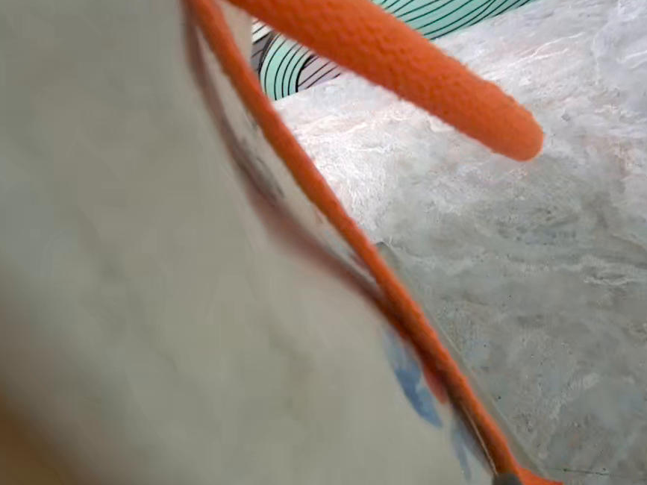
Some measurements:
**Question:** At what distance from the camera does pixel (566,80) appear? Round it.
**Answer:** About 0.49 meters from the camera.

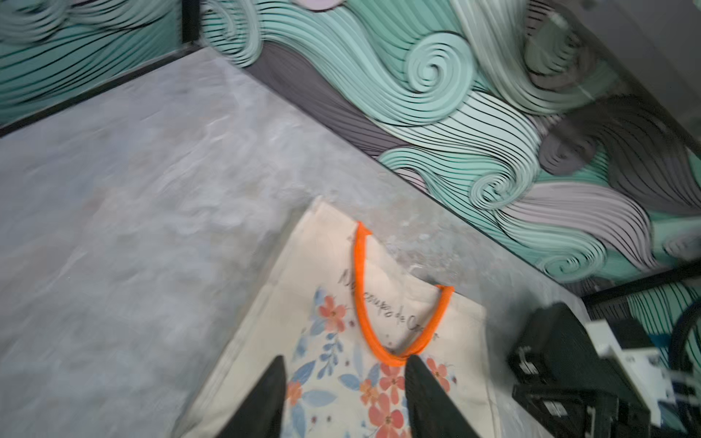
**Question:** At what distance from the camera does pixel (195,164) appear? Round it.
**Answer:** About 0.33 meters from the camera.

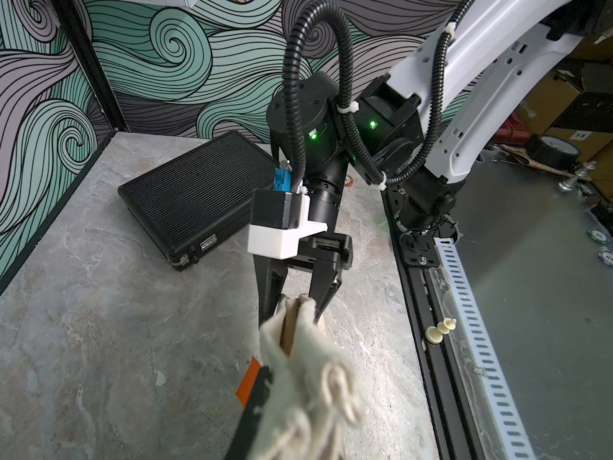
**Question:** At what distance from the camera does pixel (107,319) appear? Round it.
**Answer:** About 0.40 meters from the camera.

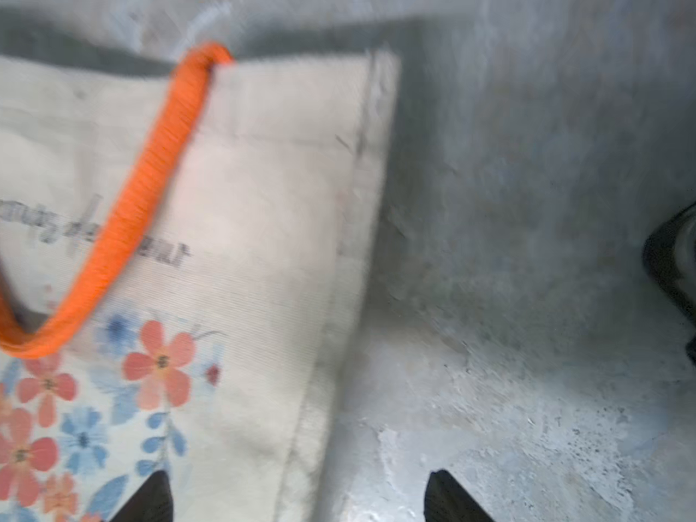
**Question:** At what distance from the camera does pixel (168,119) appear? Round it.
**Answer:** About 0.14 meters from the camera.

